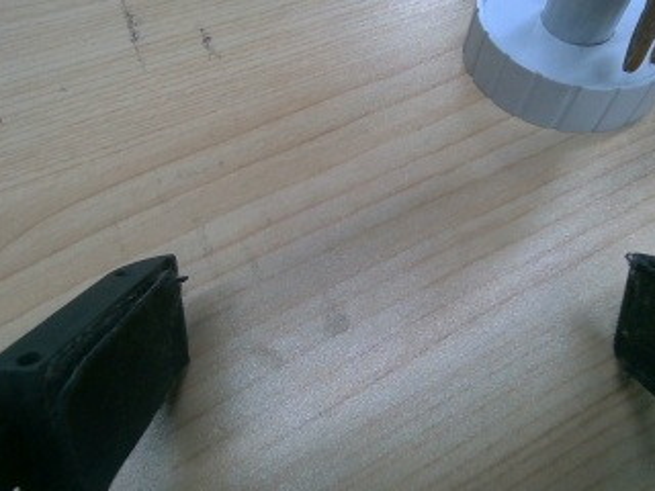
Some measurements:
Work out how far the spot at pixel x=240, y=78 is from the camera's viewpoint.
13 cm.
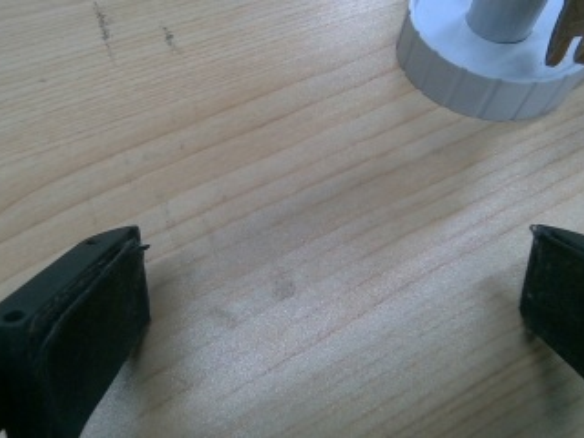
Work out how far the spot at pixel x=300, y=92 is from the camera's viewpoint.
13 cm.
